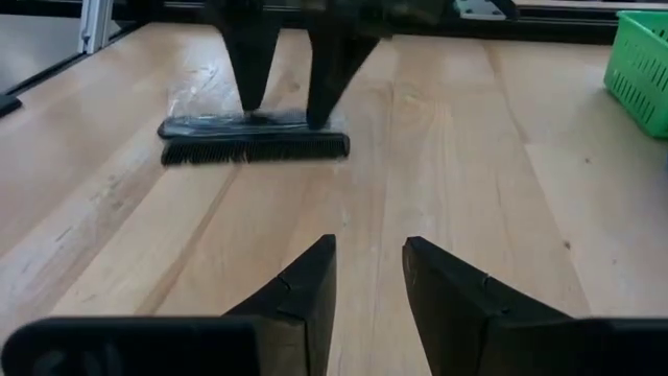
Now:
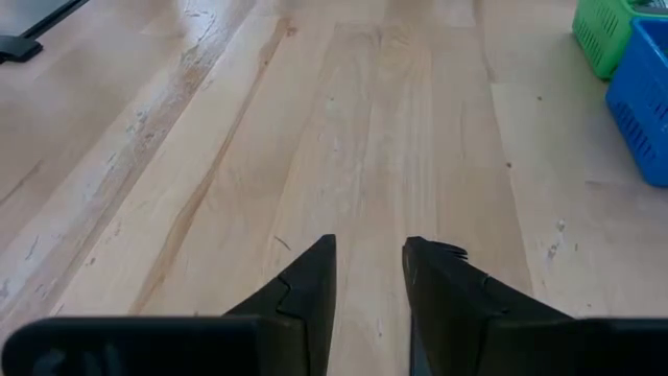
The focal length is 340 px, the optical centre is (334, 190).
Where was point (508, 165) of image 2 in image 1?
[567, 245]
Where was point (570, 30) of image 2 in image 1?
[601, 85]
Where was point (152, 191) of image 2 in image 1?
[106, 280]
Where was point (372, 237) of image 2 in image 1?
[396, 353]
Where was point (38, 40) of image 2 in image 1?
[19, 97]
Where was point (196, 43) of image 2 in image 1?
[190, 99]
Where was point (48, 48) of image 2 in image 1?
[27, 106]
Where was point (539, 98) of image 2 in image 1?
[585, 160]
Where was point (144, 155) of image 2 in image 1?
[106, 229]
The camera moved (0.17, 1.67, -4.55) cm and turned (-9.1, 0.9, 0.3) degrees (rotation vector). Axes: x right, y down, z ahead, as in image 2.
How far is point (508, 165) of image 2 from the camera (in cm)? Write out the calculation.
In image 1: (567, 245)
Lens distortion: small
With the camera's turn undone = (567, 245) rotated by (9.1, -0.9, -0.3) degrees = (557, 189)
Parallax in x = 557 - 508 = 49 px
Pixels from centre = 557 - 334 = 223 px
Depth = (focal length × move right - pixels from centre × move ahead) / parallax = (340 × 0.17 - 223 × (-4.55)) / 49 = (57.8 - (-1014.65)) / 49 = 1072.45 / 49 = 21.9 cm
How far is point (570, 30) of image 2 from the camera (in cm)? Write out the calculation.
In image 1: (601, 85)
Lens distortion: small
With the camera's turn undone = (601, 85) rotated by (9.1, -0.9, -0.3) degrees = (609, 23)
Parallax in x = 609 - 570 = 39 px
Pixels from centre = 609 - 334 = 275 px
Depth = (focal length × move right - pixels from centre × move ahead) / parallax = (340 × 0.17 - 275 × (-4.55)) / 39 = (57.8 - (-1251.25)) / 39 = 1309.05 / 39 = 33.6 cm
